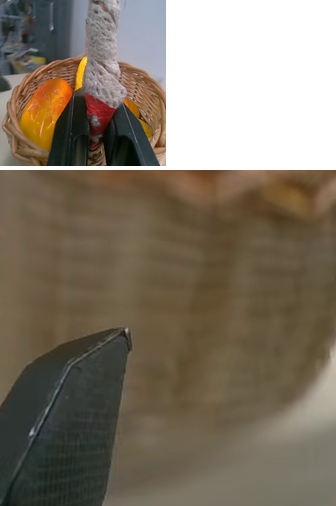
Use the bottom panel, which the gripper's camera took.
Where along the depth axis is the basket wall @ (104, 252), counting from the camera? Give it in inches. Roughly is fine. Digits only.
6
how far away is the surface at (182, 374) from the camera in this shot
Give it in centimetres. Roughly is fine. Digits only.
18
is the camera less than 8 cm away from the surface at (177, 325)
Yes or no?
no
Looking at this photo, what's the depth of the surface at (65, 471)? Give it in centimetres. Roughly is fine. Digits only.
7
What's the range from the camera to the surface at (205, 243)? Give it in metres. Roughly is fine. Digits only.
0.14
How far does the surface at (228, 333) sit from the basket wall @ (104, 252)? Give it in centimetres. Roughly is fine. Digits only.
5
